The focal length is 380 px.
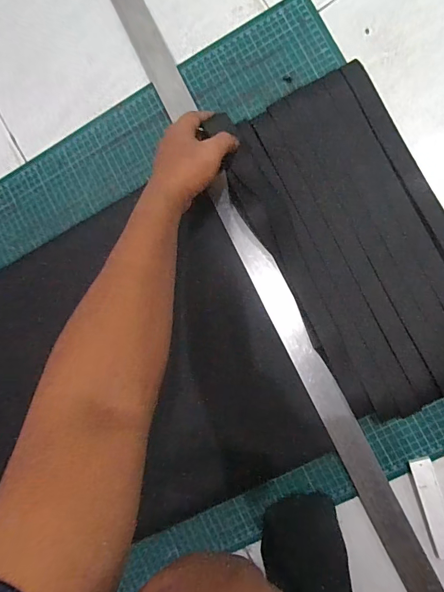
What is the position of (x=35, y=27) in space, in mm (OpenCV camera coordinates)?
(-255, -382, 588)

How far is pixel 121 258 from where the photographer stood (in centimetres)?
35.0

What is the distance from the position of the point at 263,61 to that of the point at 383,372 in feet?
1.40

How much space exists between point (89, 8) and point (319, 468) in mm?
695

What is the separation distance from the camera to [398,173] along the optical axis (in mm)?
428

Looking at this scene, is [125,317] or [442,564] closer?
[125,317]

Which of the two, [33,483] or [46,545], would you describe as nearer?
[46,545]

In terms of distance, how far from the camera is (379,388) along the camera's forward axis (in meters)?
0.43

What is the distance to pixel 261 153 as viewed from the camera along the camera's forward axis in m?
0.47

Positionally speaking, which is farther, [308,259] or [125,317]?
[308,259]

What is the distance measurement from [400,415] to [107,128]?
546 millimetres

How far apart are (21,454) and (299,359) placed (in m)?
0.30

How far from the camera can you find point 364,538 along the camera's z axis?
427 mm

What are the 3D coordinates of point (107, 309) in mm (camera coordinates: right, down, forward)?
(-87, 11, 320)

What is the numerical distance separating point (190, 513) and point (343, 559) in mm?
194

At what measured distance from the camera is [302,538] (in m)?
0.45

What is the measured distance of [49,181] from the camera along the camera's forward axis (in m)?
0.58

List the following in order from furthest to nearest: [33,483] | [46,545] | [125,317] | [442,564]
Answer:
[442,564], [125,317], [33,483], [46,545]

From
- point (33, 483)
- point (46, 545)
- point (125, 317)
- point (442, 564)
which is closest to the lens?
point (46, 545)

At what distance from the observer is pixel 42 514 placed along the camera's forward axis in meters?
0.22

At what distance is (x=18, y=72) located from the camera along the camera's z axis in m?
0.60

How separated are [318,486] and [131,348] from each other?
308mm

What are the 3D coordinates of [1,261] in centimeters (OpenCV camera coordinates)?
(-30.4, -4.8, 59.3)
